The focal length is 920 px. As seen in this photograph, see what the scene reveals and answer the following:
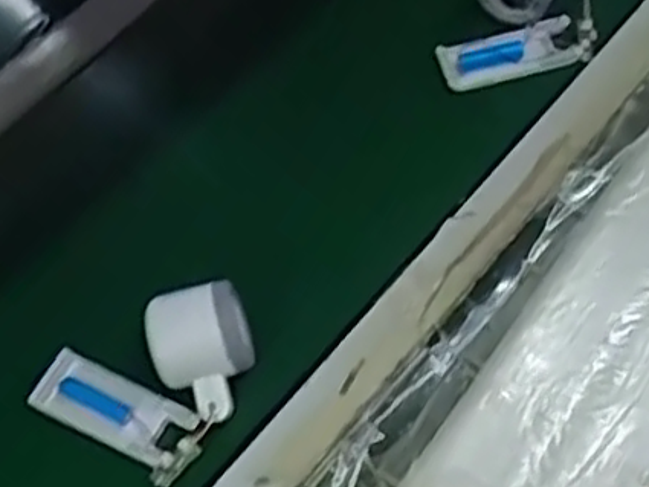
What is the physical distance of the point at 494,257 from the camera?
24.10 inches

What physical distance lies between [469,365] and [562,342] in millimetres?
62

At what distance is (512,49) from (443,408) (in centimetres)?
27.8

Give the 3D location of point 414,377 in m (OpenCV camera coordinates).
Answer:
(0.058, 0.087, 0.588)

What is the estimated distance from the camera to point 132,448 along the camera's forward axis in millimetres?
581

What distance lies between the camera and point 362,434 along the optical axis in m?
0.574

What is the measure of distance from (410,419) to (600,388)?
0.403 ft

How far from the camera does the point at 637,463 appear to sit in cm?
54.5

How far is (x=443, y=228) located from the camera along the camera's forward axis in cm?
63.5

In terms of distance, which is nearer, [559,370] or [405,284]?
[559,370]

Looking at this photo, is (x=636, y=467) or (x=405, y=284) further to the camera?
(x=405, y=284)

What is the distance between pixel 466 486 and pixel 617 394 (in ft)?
0.370

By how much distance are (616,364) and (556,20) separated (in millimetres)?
272

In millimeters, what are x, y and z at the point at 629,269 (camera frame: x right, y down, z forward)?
(204, 17, 596)

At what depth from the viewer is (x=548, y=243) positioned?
61.8cm

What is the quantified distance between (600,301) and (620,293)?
1.5cm

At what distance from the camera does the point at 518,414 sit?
0.562 meters

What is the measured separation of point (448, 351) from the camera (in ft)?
1.935

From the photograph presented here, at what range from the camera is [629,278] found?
593mm

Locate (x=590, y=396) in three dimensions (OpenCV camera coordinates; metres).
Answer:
(0.168, 0.097, 0.563)
